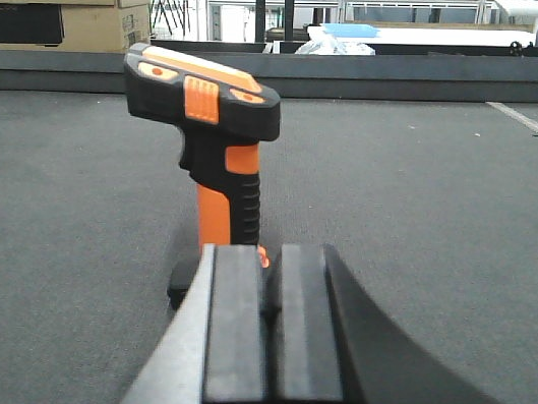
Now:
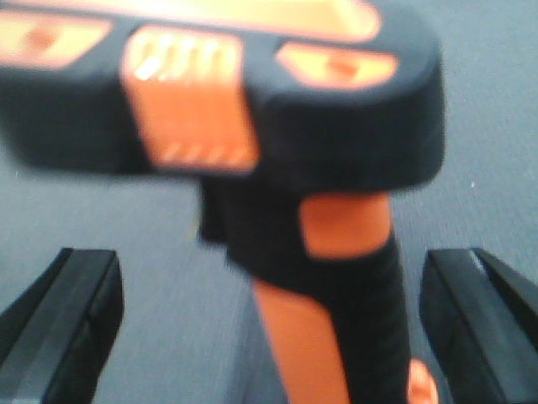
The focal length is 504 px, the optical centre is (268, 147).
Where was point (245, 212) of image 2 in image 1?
[205, 150]
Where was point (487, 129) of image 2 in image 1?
[325, 183]
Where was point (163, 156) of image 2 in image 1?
[189, 113]
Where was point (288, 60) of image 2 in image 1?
[232, 92]
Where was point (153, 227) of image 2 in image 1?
[109, 210]
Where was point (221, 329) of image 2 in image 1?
[156, 255]
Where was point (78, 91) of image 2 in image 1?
[168, 88]
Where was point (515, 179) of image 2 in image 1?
[332, 206]
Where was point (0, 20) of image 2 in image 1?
[143, 62]
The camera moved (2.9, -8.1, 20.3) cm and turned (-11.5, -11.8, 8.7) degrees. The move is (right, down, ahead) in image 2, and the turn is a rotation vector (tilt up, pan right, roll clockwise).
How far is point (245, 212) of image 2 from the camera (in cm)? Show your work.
Same point in image 1: (205, 150)
Lens distortion: small
Without the rotation = (205, 150) rotated by (11.5, 11.8, -8.7) degrees = (302, 50)
Parallax in y = 50 - 212 = -162 px
Pixels from centre = 50 - 147 = -97 px
Depth = (focal length * move down - pixels from centre * move ahead) / parallax = (504 * (-8.1) - (-97) * 20.3) / (-162) = (-4082.4 - (-1969.1)) / (-162) = -2113.3 / (-162) = 13.0 cm
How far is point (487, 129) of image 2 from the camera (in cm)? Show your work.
Same point in image 1: (325, 183)
Lens distortion: small
Without the rotation = (325, 183) rotated by (11.5, 11.8, -8.7) degrees = (432, 63)
Parallax in y = 63 - 129 = -66 px
Pixels from centre = 63 - 147 = -84 px
Depth = (focal length * move down - pixels from centre * move ahead) / parallax = (504 * (-8.1) - (-84) * 20.3) / (-66) = (-4082.4 - (-1705.2)) / (-66) = -2377.2 / (-66) = 36.0 cm
